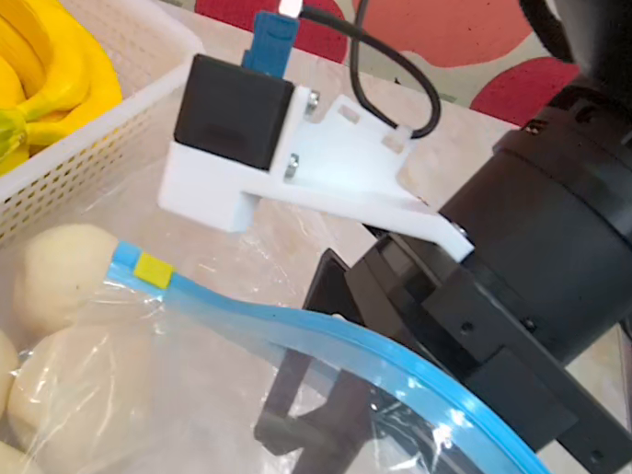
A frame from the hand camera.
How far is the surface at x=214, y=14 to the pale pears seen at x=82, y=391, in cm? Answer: Approx. 55.6 cm
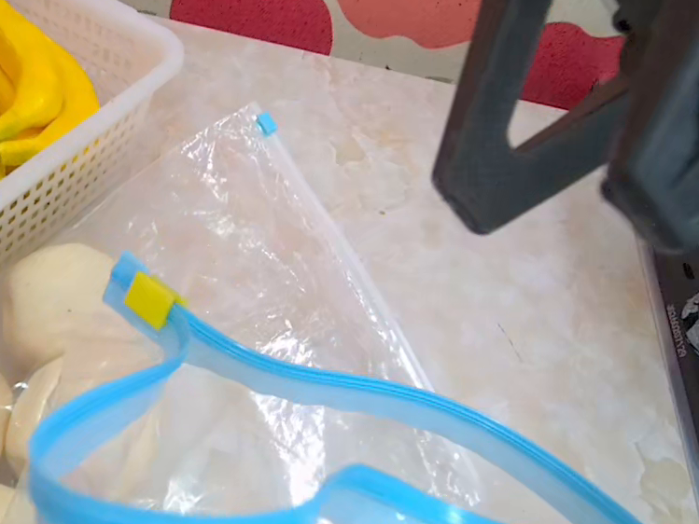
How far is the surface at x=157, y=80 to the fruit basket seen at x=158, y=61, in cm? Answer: Approx. 3.7 cm
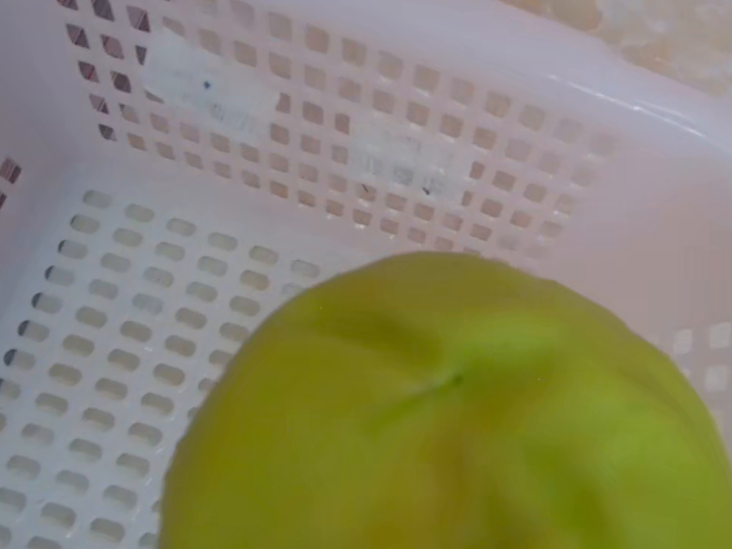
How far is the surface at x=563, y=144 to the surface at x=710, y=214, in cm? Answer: Approx. 4.2 cm
